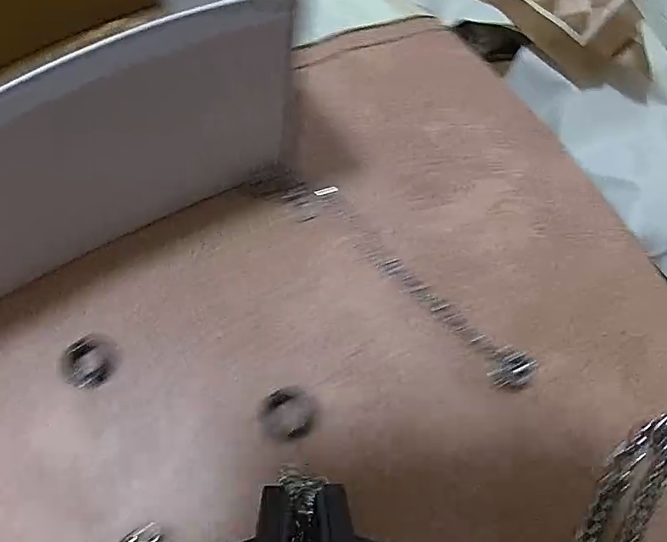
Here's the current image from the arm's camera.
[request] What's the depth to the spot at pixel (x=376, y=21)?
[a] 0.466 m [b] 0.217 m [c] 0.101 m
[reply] b
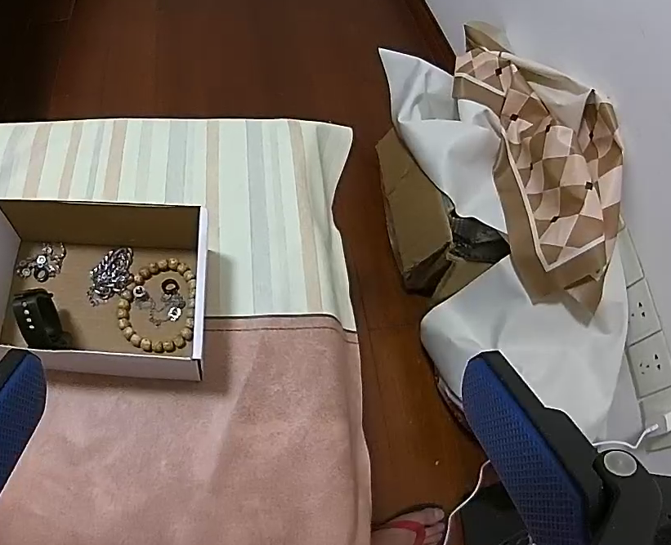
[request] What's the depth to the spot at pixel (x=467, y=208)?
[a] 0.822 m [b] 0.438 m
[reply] a
